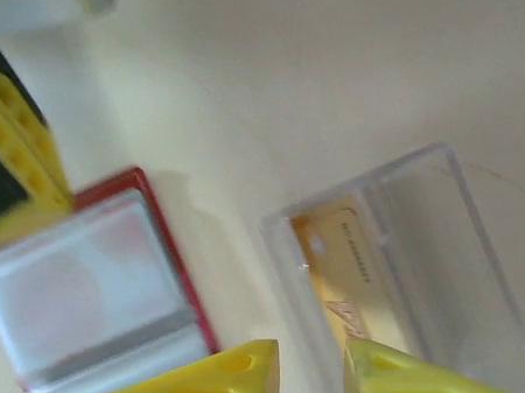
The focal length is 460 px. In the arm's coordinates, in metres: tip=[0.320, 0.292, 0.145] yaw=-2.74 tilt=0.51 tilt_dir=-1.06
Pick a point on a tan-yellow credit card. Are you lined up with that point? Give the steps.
Tan-yellow credit card: pixel (350, 285)
Going straight down, the gripper lands at: (325, 286)
Error right in the picture ≈ 0.011 m
Error up in the picture ≈ 0.002 m
Picture right, in the arm's axes = (cos(yaw), sin(yaw)) = (cos(-2.74), sin(-2.74)) = (-0.920, -0.391)
Picture up, in the arm's axes = (-sin(yaw), cos(yaw)) = (0.391, -0.920)
Move = error right × picture right + error up × picture up = 0.011 × (-0.920, -0.391) + 0.002 × (0.391, -0.920) = (-0.009, -0.006) m
New position = tip + move = (0.320, 0.292) + (-0.009, -0.006) = (0.311, 0.286) m
Distance to move = √((-0.009)² + (-0.006)²) = 0.011 m
Lined up (within 0.02 m)? 0.011 < 0.02, so yes
